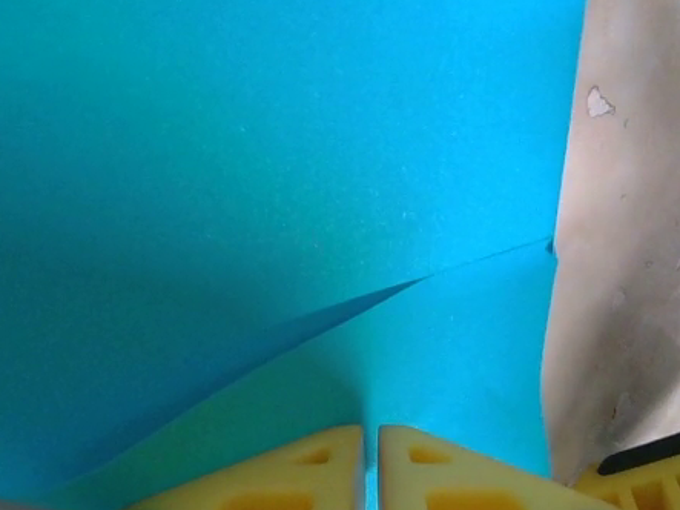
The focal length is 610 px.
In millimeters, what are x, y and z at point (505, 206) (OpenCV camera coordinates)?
(29, -8, 104)

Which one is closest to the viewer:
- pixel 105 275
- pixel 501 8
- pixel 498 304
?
pixel 105 275

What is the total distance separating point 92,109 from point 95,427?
34mm

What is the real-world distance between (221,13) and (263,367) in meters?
0.04

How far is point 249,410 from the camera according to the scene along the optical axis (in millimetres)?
79

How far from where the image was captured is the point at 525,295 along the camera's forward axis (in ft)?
0.38

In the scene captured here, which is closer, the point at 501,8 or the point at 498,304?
the point at 501,8

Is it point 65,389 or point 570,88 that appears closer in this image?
point 65,389

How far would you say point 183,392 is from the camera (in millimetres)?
72

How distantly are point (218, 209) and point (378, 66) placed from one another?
0.092 feet

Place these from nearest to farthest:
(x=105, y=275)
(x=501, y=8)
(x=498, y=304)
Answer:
(x=105, y=275), (x=501, y=8), (x=498, y=304)

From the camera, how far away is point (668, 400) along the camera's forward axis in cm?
19.8

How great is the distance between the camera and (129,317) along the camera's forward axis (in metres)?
0.07

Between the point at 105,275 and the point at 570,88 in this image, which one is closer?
the point at 105,275

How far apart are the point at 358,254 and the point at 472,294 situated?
0.03 m

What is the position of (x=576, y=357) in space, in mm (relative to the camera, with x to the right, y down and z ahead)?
(56, 24, 140)

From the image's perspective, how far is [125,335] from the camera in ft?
0.21

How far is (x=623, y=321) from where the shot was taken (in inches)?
6.03

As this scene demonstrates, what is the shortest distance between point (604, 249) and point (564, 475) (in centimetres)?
6.2

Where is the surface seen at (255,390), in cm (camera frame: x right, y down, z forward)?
(-1.1, 1.7, 7.9)

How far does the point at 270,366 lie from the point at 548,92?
0.219ft

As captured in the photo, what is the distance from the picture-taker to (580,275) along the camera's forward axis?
13.0 cm

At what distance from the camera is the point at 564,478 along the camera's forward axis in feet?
0.51
